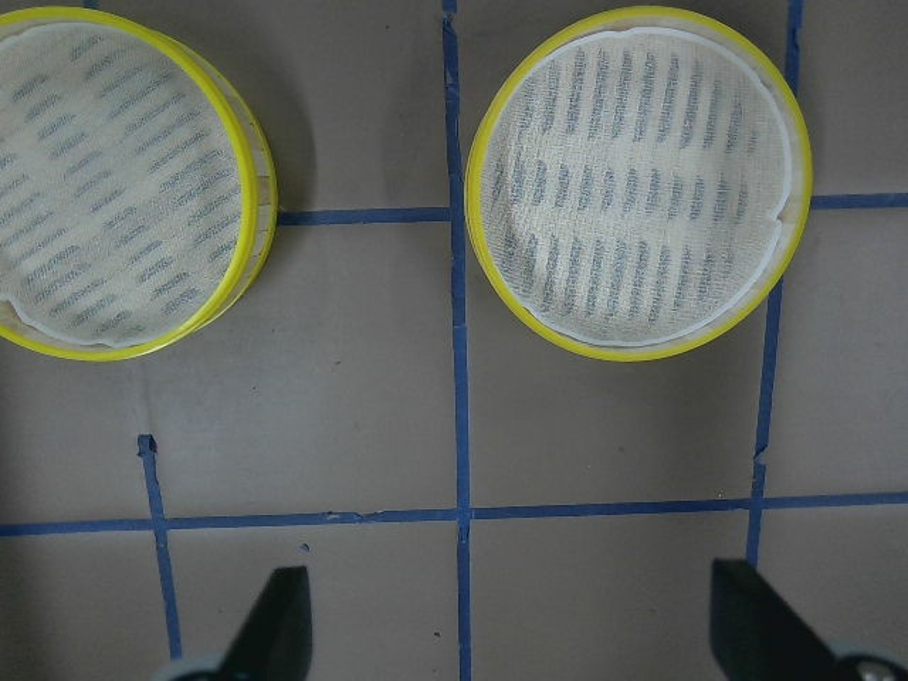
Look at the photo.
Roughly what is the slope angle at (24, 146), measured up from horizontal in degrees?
11
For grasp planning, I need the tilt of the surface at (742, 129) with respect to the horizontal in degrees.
18
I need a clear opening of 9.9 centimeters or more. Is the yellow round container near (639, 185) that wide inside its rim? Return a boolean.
true
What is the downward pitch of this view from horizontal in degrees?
77
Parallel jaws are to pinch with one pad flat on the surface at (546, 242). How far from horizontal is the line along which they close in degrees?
85
